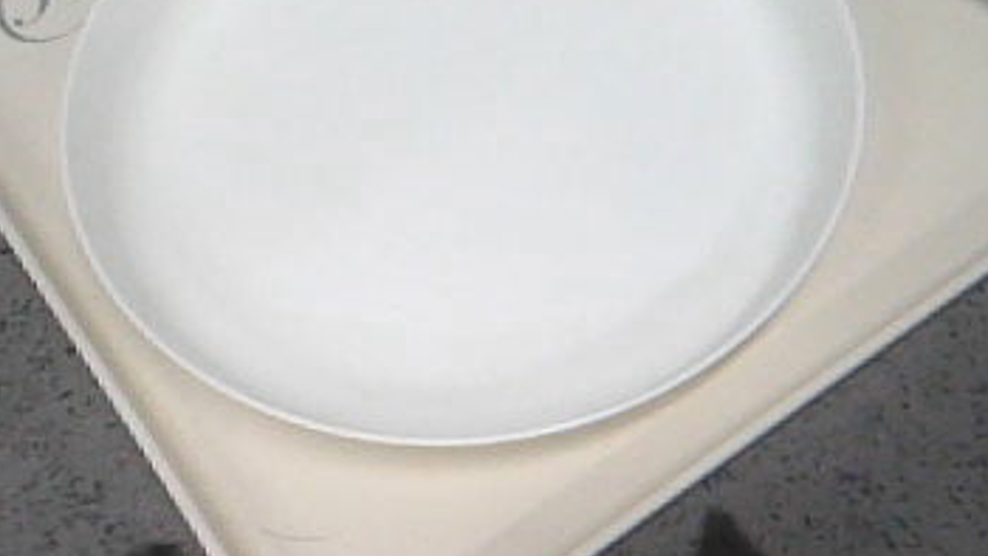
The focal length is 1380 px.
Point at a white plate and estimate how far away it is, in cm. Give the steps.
Pixel: (467, 105)
Endpoints: (66, 119), (859, 119)
Size in pixels = 859 - 66 = 793 px
Actual size ~ 18.4 cm
Depth = focal length * actual size / size in pixels = 1380 * 18.4 / 793 = 32.0 cm
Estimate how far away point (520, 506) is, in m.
0.290
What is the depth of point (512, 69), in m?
0.344
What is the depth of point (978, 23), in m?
0.341
